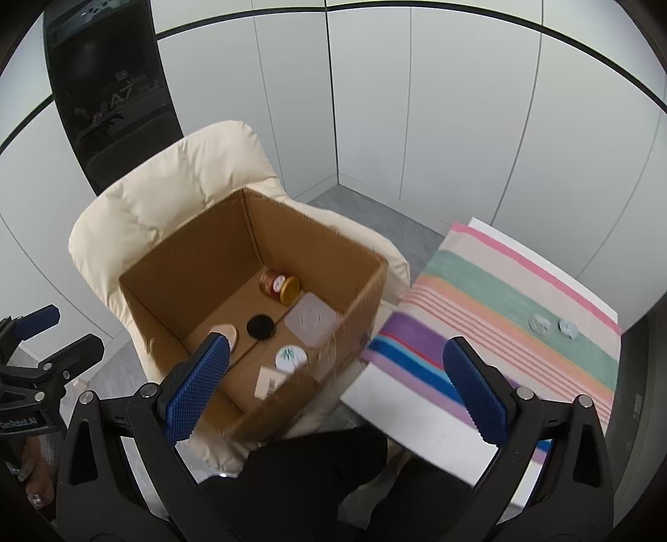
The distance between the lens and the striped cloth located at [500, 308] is 421 millimetres.
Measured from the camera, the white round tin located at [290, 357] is 417 millimetres away.
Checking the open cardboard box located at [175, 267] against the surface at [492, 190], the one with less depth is the open cardboard box located at [175, 267].
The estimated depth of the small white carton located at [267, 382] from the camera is 354 millimetres.
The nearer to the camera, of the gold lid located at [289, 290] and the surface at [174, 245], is the surface at [174, 245].
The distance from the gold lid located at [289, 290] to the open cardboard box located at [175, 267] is 216 millimetres.
